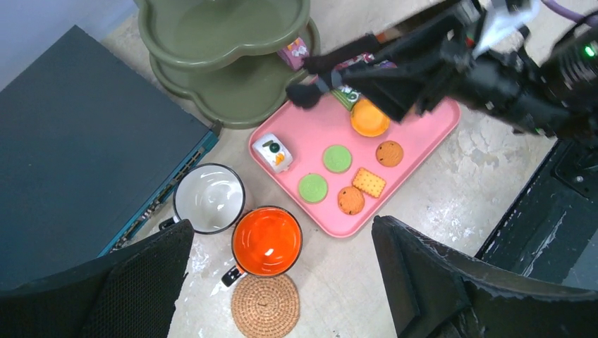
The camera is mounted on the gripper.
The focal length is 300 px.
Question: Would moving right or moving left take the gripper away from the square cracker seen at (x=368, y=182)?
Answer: left

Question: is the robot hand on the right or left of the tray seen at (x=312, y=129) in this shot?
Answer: left

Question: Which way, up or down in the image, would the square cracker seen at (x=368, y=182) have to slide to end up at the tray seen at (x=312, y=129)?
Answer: up

